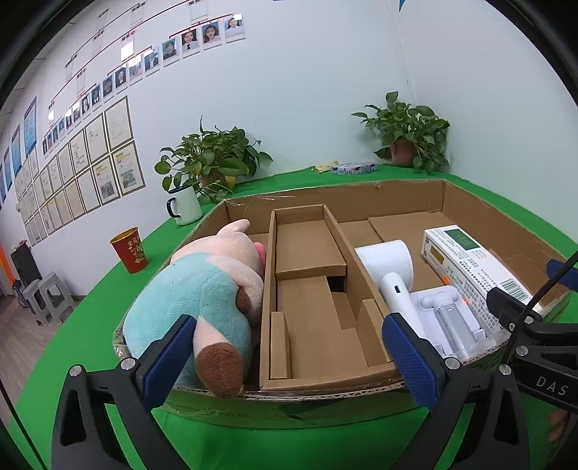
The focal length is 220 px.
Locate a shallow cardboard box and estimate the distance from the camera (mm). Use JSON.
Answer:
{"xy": [326, 384], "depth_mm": 91}

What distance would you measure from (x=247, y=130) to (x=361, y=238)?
0.98 metres

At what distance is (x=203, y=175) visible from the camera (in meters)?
0.85

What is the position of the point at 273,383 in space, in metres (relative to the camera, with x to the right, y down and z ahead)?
(-0.008, 0.065, 0.096)

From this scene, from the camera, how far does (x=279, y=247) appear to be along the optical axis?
26.4 cm

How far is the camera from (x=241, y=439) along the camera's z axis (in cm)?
12.0

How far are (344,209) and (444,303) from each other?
27.4 cm

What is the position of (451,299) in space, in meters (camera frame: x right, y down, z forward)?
(0.154, 0.046, 0.166)

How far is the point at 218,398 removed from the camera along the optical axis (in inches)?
3.58

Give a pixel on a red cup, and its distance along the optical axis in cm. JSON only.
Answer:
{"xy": [130, 249], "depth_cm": 38.4}

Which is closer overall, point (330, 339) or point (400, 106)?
point (330, 339)

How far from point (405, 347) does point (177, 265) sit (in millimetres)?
150

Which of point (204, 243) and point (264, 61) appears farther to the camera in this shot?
point (264, 61)

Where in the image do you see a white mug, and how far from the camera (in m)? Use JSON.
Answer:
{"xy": [183, 205], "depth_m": 0.601}

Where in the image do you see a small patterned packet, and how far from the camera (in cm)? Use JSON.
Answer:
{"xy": [353, 168], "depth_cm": 83.9}

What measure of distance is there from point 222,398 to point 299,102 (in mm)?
1209

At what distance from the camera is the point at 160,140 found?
40.87 inches

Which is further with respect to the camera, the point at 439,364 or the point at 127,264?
the point at 127,264

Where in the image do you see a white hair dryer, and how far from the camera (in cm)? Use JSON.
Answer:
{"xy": [391, 274], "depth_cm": 19.0}

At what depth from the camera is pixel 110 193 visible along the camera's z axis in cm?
117.9

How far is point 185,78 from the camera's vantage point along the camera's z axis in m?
0.87

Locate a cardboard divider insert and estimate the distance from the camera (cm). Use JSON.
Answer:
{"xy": [313, 290], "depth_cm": 20.1}

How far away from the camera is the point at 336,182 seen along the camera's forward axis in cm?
76.2
